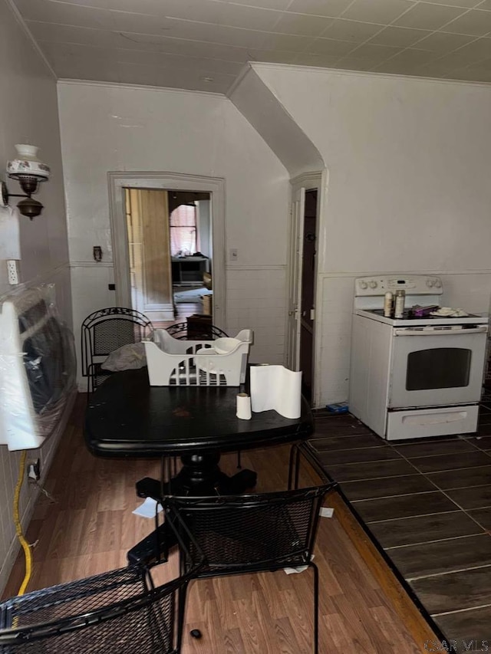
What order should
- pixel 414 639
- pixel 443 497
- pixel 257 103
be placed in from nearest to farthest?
pixel 414 639 → pixel 443 497 → pixel 257 103

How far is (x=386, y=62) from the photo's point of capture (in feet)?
10.5

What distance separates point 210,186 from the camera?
406 cm

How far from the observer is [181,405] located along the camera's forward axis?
188 cm

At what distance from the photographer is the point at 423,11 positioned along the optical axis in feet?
8.11

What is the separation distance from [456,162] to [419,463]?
2518mm

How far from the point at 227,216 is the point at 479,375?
8.25ft

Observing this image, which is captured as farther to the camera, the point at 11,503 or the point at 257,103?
the point at 257,103

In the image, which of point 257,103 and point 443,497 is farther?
point 257,103

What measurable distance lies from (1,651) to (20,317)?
3.76ft

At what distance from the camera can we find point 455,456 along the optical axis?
2.96 m

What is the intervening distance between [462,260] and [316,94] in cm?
190

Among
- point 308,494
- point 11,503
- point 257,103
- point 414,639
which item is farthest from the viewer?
point 257,103

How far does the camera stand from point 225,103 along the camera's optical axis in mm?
3941

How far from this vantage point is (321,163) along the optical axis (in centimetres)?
350

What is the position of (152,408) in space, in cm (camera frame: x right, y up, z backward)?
(-40, -35, -186)

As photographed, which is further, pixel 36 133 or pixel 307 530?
pixel 36 133

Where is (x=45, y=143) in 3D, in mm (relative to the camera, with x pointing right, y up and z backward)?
(-1434, 1316, -3139)

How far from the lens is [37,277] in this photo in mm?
2621

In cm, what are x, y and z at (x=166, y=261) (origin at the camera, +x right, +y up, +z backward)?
(-136, 113, -756)

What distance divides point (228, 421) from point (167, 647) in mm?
777

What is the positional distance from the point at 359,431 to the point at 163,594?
2.64 meters

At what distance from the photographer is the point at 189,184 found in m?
4.01
